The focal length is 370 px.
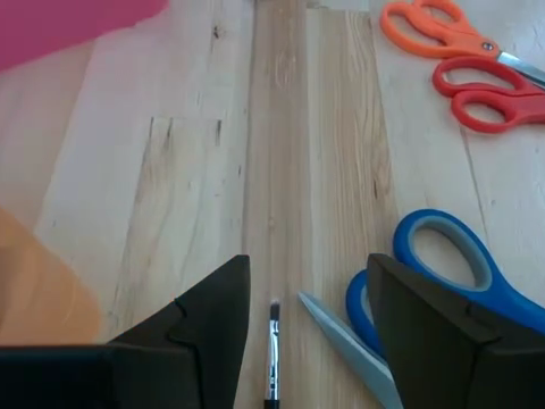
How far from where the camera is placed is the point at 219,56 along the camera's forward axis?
0.23m

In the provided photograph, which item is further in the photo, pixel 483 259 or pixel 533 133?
pixel 533 133

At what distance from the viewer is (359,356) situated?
5.84 inches

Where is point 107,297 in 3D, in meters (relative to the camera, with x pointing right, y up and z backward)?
(-0.072, -0.040, -0.161)

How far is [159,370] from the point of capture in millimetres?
43

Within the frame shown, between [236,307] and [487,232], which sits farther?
[487,232]

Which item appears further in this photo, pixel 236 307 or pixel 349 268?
pixel 349 268

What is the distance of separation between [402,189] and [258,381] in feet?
0.38

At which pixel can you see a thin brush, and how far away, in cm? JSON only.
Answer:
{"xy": [273, 348], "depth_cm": 15.3}

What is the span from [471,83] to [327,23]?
0.327 ft

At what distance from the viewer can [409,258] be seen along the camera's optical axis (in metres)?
0.16

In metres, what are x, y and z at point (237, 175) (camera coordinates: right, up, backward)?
(-0.018, 0.015, -0.190)

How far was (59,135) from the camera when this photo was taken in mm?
198

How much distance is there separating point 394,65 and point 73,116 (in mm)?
192

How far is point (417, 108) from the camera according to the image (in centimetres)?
21.4

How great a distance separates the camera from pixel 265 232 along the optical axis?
17.7 cm

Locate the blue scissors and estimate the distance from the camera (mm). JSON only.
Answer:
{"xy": [449, 267], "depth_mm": 171}

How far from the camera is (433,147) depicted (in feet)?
0.66

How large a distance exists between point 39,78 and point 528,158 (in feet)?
0.93
